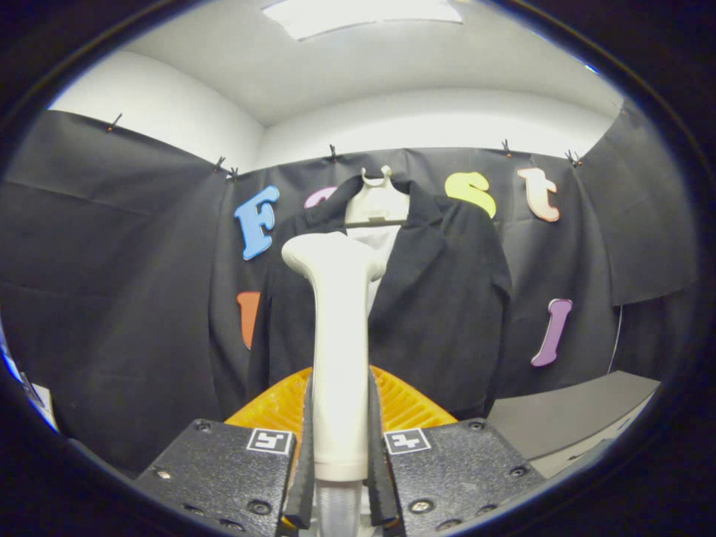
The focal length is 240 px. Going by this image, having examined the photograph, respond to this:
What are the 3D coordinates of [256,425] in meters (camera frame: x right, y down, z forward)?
(-0.040, 0.073, 0.070)

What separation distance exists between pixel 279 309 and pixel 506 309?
34.9 centimetres

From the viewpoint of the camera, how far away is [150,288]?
61.9 centimetres

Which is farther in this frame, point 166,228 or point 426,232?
point 166,228

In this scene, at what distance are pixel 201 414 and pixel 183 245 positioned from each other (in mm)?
845

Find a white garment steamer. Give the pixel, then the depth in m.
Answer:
(338,336), 0.127 m

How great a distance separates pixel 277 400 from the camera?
92 mm

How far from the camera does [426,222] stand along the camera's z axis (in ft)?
1.171

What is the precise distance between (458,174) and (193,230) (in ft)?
3.668

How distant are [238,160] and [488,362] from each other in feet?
6.217

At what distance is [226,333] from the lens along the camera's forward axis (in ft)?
2.805

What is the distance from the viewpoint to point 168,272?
2.303 ft

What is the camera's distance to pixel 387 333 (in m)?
0.319

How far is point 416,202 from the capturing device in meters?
0.381

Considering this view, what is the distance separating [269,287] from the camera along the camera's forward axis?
1.296 feet

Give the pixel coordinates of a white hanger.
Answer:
(379, 205)

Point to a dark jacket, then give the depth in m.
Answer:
[450, 313], 0.311 m

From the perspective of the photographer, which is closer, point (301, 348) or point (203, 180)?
point (301, 348)

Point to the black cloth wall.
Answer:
(114,299)

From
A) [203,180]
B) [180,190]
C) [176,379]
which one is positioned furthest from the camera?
[203,180]

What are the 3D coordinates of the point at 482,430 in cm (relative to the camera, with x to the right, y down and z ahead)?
(4.7, 6.7, 5.8)
